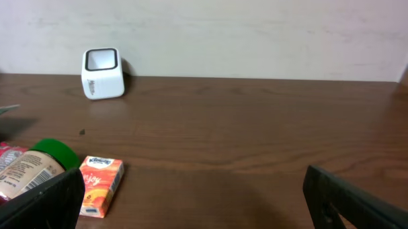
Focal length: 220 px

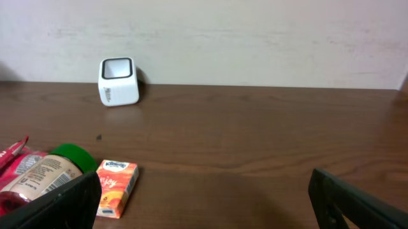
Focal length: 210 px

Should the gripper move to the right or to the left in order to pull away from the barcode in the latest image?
right
